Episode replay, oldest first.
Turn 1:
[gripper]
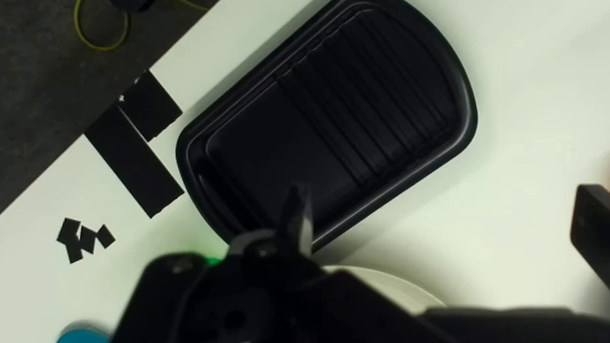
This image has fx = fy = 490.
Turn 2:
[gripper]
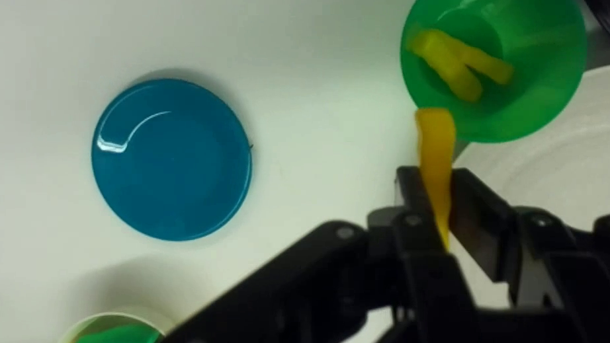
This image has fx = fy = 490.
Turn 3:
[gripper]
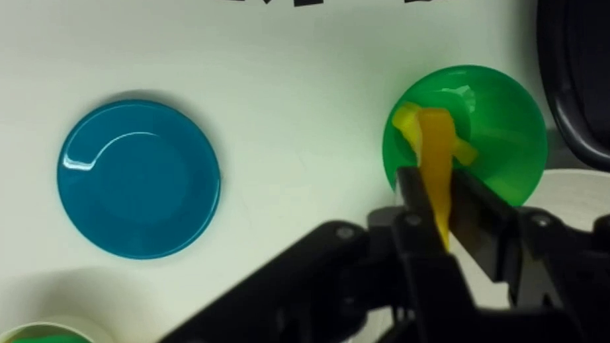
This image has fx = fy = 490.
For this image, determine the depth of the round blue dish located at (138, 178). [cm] approximately 29.8 cm
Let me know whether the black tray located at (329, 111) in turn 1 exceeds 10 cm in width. yes
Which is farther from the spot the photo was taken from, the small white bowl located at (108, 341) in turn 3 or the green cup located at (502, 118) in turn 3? the small white bowl
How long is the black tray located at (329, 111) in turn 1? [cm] approximately 25.4 cm
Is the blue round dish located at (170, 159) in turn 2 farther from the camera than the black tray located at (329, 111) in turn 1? no
